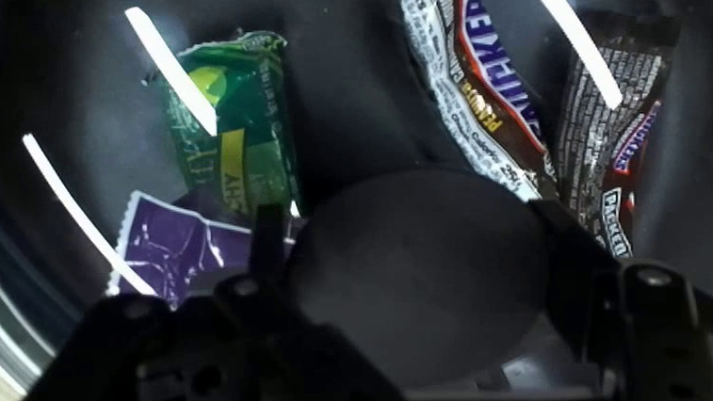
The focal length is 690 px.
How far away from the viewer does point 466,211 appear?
0.498ft

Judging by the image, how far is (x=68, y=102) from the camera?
9.69 inches

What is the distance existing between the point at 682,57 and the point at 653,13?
0.020m

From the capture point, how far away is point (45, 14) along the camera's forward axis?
228 mm

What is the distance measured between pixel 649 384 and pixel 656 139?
200mm

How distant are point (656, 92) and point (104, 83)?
0.195m

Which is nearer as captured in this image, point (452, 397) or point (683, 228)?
point (452, 397)

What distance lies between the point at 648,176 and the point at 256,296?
20.4 centimetres

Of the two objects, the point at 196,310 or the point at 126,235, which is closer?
the point at 196,310

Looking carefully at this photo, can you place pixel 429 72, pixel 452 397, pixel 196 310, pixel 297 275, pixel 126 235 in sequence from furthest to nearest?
1. pixel 429 72
2. pixel 126 235
3. pixel 297 275
4. pixel 196 310
5. pixel 452 397

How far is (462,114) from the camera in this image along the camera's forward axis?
243 millimetres

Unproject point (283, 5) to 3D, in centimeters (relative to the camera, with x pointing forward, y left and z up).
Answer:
(24.3, 2.6, 7.0)

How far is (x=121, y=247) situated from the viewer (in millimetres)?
207

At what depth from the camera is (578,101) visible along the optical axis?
0.250m

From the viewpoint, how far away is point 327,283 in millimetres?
146

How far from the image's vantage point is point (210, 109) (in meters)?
0.231

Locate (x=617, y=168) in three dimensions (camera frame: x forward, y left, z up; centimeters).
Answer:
(25.4, -9.1, 1.2)

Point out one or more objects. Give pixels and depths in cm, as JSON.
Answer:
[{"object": "black knob", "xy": [414, 277], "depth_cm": 14.8}]
